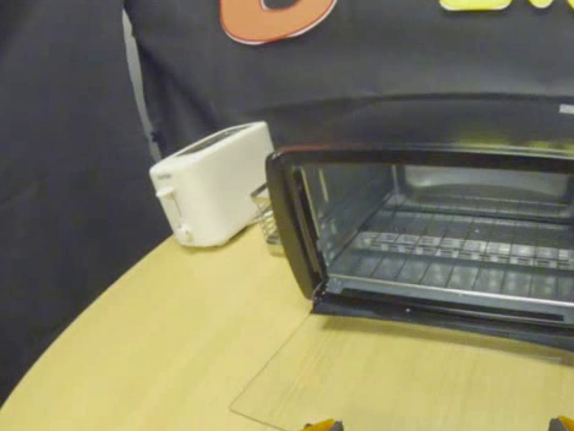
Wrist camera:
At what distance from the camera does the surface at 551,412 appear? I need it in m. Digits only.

0.214

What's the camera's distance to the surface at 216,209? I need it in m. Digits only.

0.624

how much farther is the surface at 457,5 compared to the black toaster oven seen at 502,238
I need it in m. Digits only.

0.123

